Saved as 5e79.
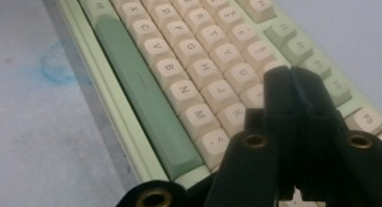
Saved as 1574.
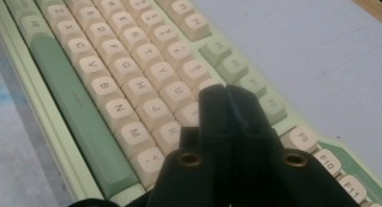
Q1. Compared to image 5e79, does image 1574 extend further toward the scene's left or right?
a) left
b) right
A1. b)

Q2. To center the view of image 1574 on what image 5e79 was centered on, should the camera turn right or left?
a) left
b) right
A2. a)

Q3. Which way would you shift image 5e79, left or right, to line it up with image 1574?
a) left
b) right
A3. a)

